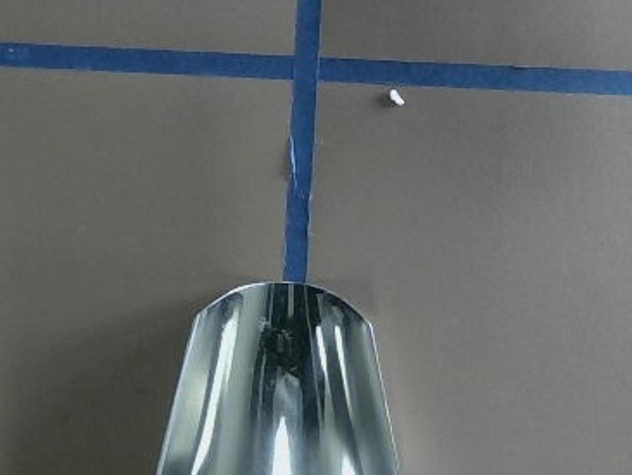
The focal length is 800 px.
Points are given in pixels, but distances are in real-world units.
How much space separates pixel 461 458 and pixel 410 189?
0.372 feet

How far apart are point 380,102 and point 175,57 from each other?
8.7cm

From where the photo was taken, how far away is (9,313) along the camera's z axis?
0.33 m

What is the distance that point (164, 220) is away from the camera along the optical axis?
33.1cm

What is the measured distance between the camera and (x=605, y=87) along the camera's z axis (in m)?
0.33

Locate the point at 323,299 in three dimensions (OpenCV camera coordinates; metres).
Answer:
(0.003, 0.025, 0.324)

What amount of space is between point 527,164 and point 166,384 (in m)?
0.17

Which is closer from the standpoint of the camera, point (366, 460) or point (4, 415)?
point (366, 460)

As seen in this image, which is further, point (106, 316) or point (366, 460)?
point (106, 316)

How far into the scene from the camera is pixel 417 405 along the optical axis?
13.03 inches

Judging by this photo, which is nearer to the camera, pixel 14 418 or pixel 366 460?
pixel 366 460

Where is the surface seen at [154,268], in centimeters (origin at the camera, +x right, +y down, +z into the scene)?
(-6.7, 1.3, 33.1)

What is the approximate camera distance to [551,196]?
12.91 inches

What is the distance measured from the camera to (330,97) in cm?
32.9

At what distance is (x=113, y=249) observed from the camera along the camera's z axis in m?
0.33

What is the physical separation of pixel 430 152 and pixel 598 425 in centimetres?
13.2

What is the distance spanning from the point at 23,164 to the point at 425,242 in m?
0.17

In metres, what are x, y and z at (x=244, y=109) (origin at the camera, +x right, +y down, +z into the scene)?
(-0.030, -0.053, 0.330)

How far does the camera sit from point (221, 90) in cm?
33.0

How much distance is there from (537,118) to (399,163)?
6.0 centimetres

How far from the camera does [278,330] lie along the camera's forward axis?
31.8 centimetres
